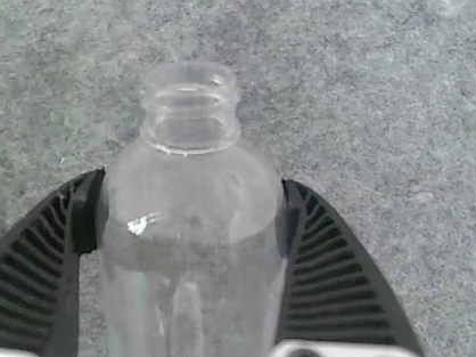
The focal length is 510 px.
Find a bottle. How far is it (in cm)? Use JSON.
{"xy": [191, 225], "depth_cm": 11.9}
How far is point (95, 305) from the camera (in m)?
0.23
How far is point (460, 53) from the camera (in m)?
0.29
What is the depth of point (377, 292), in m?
0.09
